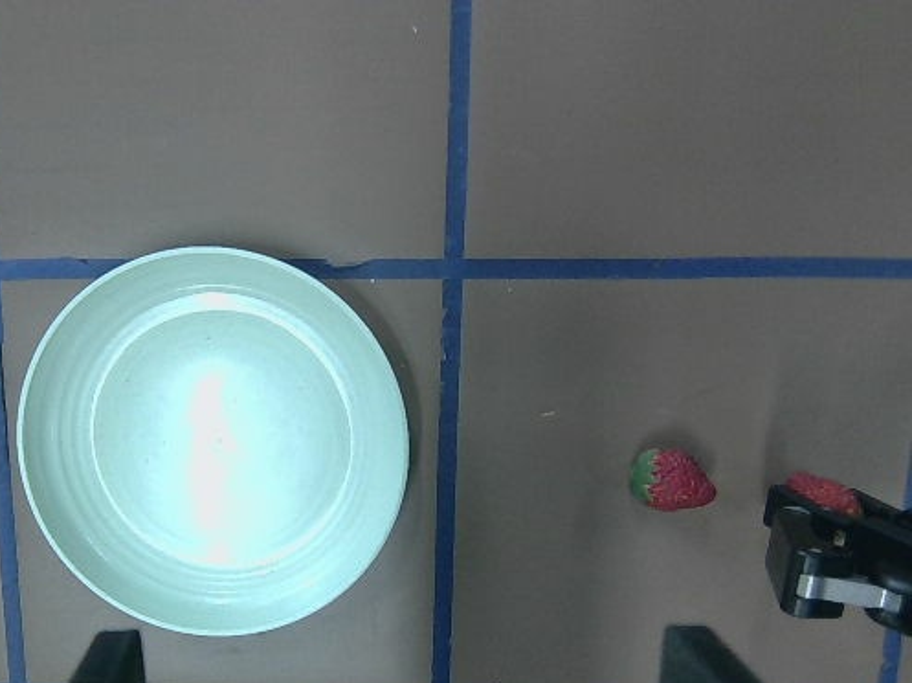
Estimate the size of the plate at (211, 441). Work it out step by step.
Physical span ≈ 19.6 cm
Edges: (17, 441), (408, 441)
Span in pixels = 408 - 17 = 391 px
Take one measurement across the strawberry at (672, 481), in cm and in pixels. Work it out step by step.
Physical span ≈ 3.0 cm
Edges: (672, 448), (672, 509)
Span in pixels = 509 - 448 = 61 px
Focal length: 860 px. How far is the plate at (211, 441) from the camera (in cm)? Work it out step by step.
Depth = focal length · physical span / span in pixels = 860 · 19.6 / 391 = 43.1 cm
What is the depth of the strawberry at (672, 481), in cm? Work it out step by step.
Depth = focal length · physical span / span in pixels = 860 · 3.0 / 61 = 42.3 cm
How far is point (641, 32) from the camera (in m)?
0.401
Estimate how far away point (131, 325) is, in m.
0.429
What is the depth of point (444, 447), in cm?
44.3
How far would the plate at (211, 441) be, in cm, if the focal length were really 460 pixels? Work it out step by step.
Depth = focal length · physical span / span in pixels = 460 · 19.6 / 391 = 23.1 cm
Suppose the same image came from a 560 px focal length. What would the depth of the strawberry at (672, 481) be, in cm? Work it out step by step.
Depth = focal length · physical span / span in pixels = 560 · 3.0 / 61 = 27.5 cm
